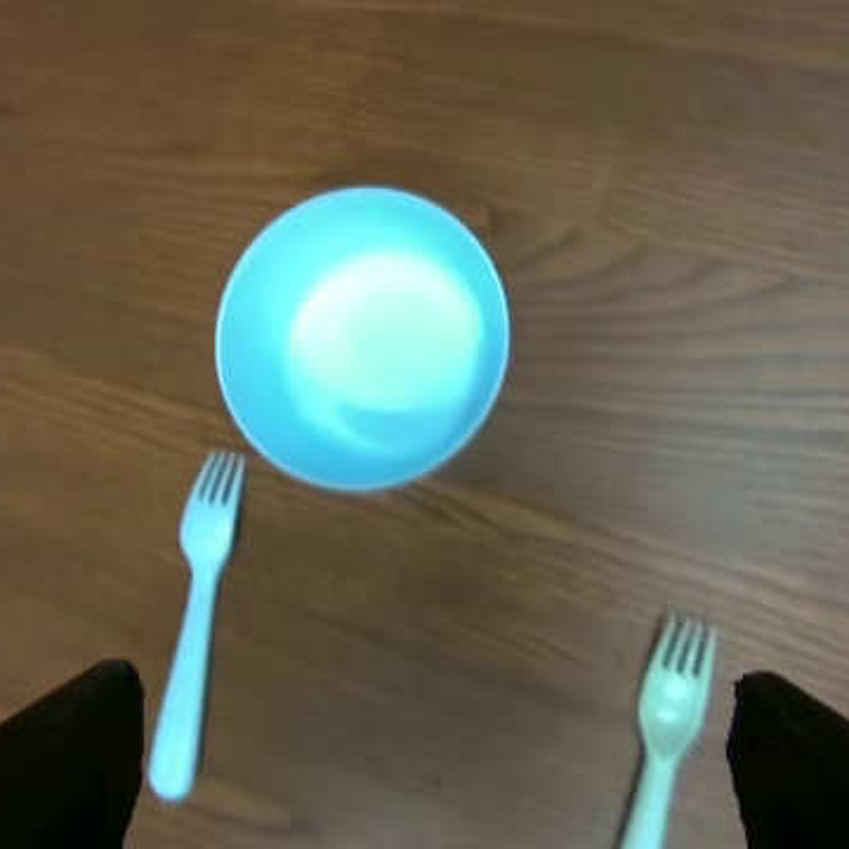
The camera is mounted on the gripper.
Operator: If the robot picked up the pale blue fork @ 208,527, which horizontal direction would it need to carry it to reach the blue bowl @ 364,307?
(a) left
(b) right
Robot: (b)
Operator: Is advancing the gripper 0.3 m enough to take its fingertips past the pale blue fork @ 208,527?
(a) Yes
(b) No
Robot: (a)
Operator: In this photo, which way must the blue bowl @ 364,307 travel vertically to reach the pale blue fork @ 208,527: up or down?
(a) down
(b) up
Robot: (a)
